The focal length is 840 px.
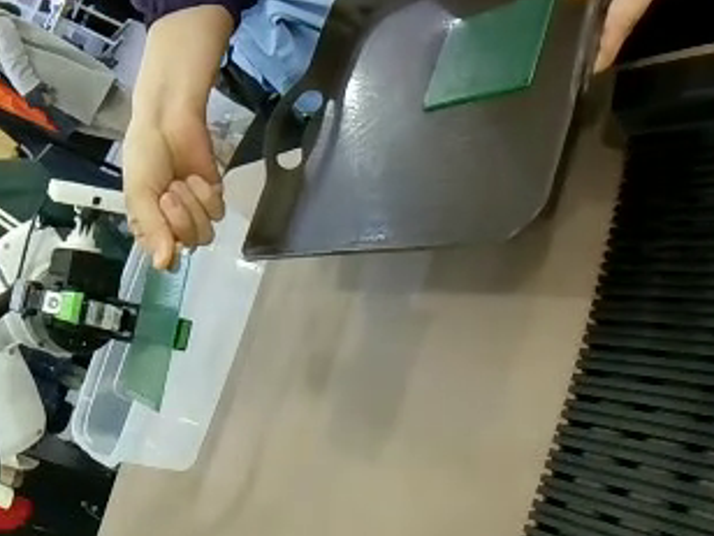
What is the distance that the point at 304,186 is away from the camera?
79.8 cm

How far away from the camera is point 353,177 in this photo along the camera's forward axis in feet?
2.389

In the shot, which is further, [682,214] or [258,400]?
[258,400]

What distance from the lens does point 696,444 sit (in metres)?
0.407

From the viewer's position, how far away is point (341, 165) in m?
0.754

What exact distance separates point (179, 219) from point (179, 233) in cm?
1.1

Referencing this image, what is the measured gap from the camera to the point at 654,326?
46.3 cm

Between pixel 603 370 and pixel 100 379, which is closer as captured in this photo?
pixel 603 370

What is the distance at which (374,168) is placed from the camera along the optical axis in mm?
699

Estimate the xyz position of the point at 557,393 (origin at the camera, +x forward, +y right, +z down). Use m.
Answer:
(0.530, 0.132, 0.078)

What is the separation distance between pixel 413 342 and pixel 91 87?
2.973 meters

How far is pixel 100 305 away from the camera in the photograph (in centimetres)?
68.1

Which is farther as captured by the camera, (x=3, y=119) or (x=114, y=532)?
(x=3, y=119)

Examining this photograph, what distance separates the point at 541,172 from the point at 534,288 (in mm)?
106

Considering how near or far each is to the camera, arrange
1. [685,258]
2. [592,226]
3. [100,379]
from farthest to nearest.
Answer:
1. [100,379]
2. [592,226]
3. [685,258]

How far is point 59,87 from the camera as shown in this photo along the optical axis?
325.6cm

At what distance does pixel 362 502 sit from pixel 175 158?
0.304 meters

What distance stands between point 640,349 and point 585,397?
0.148 feet

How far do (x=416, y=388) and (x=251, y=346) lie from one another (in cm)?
30.2

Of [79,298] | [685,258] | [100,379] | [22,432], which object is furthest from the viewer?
[100,379]

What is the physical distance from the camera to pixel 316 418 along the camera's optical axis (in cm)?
75.0

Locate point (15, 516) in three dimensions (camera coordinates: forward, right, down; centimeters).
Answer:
(203.7, -91.1, 66.0)

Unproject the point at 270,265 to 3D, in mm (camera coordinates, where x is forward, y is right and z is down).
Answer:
(949, -98, -3)
